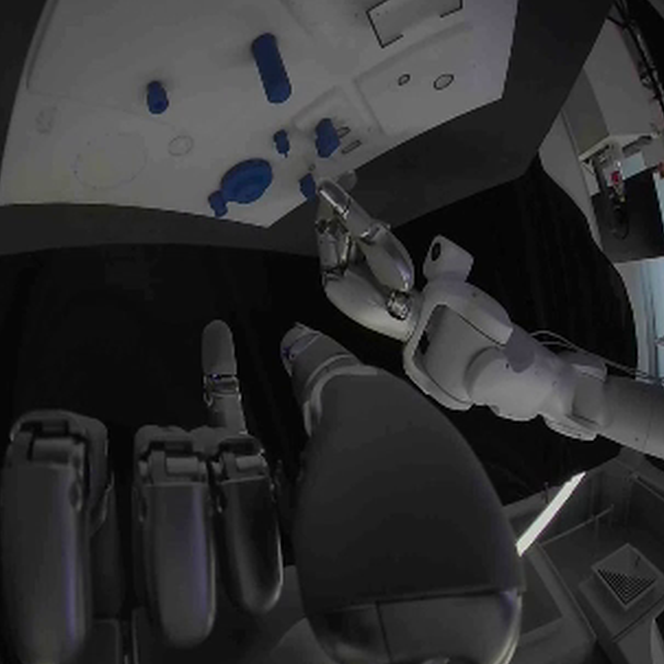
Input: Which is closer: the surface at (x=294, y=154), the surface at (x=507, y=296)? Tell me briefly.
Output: the surface at (x=294, y=154)
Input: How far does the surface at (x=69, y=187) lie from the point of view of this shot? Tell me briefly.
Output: Maybe 18 centimetres.
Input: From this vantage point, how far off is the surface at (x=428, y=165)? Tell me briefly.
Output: Roughly 48 centimetres from the viewpoint.
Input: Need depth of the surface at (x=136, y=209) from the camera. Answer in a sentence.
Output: It's about 27 centimetres away.
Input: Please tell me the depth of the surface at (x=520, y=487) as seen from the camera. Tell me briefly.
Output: Depth: 111 centimetres.
